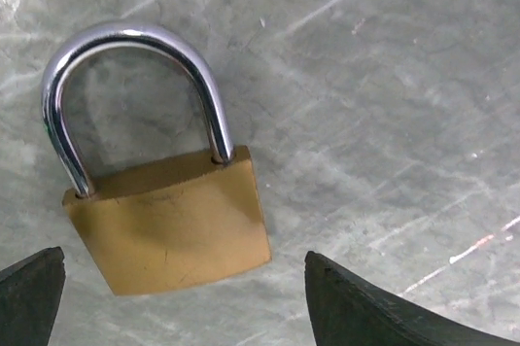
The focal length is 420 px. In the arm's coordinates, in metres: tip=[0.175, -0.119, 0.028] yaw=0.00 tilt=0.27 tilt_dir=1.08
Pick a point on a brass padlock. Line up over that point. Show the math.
Brass padlock: at (168, 217)
Going straight down, the gripper lands at: (181, 245)
Gap right in the picture ≈ -0.004 m
Gap up in the picture ≈ 0.014 m
Picture right, in the arm's axes = (cos(yaw), sin(yaw)) = (cos(0.00), sin(0.00)) = (1.000, 0.000)
Picture up, in the arm's axes = (-sin(yaw), cos(yaw)) = (0.000, 1.000)
Move = gap right * picture right + gap up * picture up = -0.004 * (1.000, 0.000) + 0.014 * (0.000, 1.000) = (-0.004, 0.014) m
New position = tip + move = (0.175, -0.119) + (-0.004, 0.014) = (0.171, -0.105) m
Length of the move = sqrt((-0.004)^2 + 0.014^2) = 0.015 m
Lined up already (within 0.02 m)? 0.015 < 0.02, so yes
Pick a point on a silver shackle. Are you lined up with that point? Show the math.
Silver shackle: at (120, 34)
Going straight down, the gripper lands at: (181, 245)
Gap right in the picture ≈ -0.015 m
Gap up in the picture ≈ 0.073 m
Picture right, in the arm's axes = (cos(yaw), sin(yaw)) = (cos(0.00), sin(0.00)) = (1.000, 0.000)
Picture up, in the arm's axes = (-sin(yaw), cos(yaw)) = (0.000, 1.000)
Move = gap right * picture right + gap up * picture up = -0.015 * (1.000, 0.000) + 0.073 * (0.000, 1.000) = (-0.015, 0.073) m
New position = tip + move = (0.175, -0.119) + (-0.015, 0.073) = (0.160, -0.046) m
Length of the move = sqrt((-0.015)^2 + 0.073^2) = 0.075 m
Lined up (within 0.02 m)? 0.075 >= 0.02, so no
